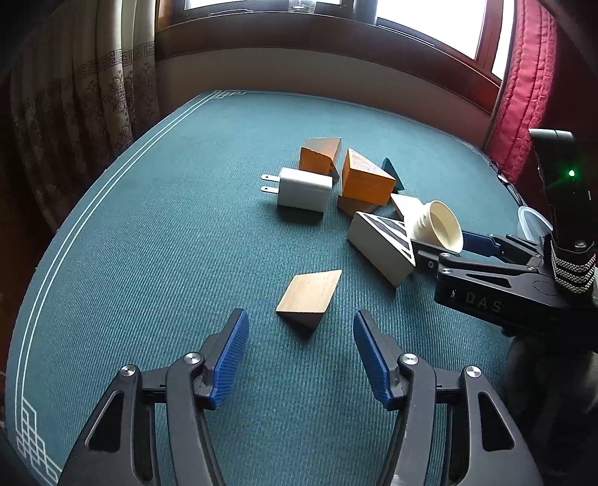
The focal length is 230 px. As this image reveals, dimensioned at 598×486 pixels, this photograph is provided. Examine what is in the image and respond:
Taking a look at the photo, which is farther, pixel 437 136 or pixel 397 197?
pixel 437 136

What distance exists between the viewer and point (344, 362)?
0.124 metres

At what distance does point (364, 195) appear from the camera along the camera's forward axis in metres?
0.190

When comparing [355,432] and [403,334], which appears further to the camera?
[403,334]

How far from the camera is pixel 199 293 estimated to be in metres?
0.139

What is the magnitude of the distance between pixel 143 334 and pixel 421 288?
0.662 feet

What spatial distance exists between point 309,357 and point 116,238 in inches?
7.21

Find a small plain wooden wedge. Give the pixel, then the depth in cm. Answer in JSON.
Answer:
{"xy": [309, 295], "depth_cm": 13.7}

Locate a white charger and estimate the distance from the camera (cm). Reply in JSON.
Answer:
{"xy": [305, 189], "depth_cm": 17.8}

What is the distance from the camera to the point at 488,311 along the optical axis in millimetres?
86

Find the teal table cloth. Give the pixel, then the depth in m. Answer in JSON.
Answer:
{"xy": [149, 242], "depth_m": 0.157}

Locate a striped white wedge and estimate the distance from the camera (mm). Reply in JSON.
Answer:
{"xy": [381, 242], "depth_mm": 154}

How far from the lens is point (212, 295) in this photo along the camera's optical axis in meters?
0.139

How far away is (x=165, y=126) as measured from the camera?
295 mm

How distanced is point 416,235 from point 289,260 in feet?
0.341

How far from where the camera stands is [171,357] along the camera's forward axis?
0.110 meters

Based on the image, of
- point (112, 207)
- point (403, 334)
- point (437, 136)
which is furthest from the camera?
point (437, 136)

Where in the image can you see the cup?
(437, 224)

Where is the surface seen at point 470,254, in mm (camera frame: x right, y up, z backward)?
(180, -2, -193)

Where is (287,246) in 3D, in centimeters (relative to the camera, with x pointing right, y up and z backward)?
(-0.8, 0.4, -17.1)

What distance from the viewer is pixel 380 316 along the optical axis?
14.5 cm

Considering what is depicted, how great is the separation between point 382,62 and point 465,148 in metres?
0.307
